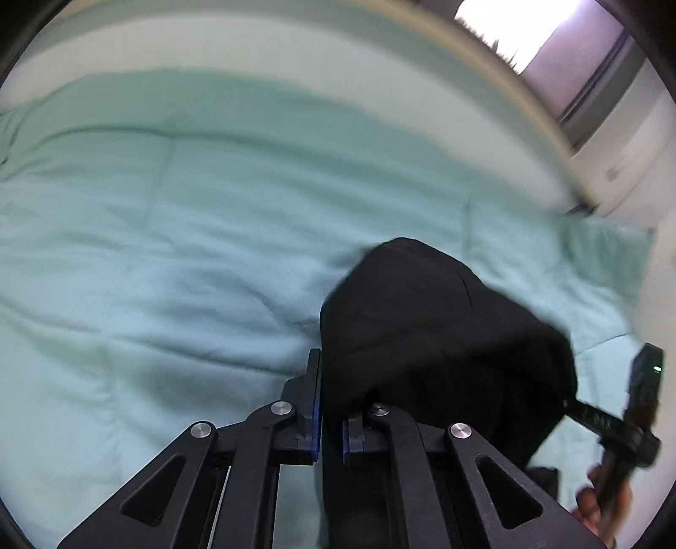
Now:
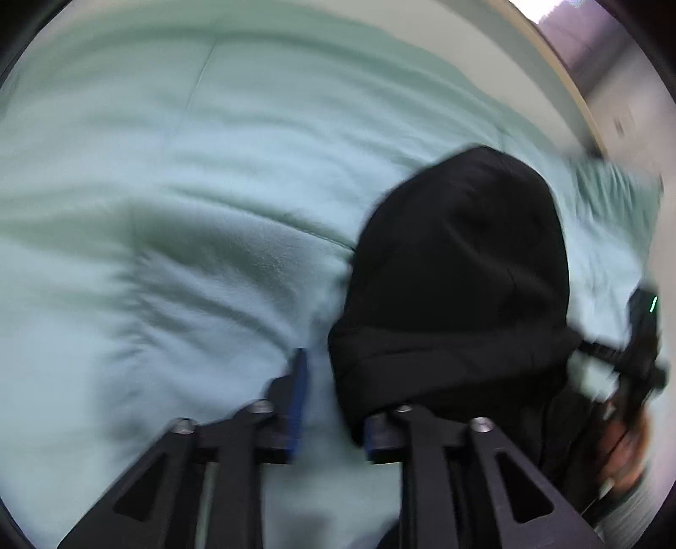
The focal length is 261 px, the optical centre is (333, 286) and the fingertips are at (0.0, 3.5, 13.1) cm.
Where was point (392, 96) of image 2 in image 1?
[342, 197]
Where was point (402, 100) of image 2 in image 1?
[352, 200]
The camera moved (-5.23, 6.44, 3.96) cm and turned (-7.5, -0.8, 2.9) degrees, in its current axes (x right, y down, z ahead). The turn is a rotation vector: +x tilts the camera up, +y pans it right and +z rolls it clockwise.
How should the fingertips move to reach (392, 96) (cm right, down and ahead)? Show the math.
In image 1: (342, 197)
Lens distortion: too large to triangulate
Depth ≈ 20.3 cm
Right of the camera ≈ 5.8 cm
Down from the camera ≈ -18.9 cm
Offset = (right, down, depth) - fingertips = (5.8, -18.9, 20.3) - (0.0, 3.5, 13.1) = (5.8, -22.4, 7.2) cm
Between the fingers? no
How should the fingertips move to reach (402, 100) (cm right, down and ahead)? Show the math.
In image 1: (352, 200)
Lens distortion: too large to triangulate
Depth ≈ 20.7 cm
Right of the camera ≈ 6.9 cm
Down from the camera ≈ -18.8 cm
Offset = (right, down, depth) - fingertips = (6.9, -18.8, 20.7) - (0.0, 3.5, 13.1) = (6.9, -22.3, 7.6) cm
Between the fingers? no
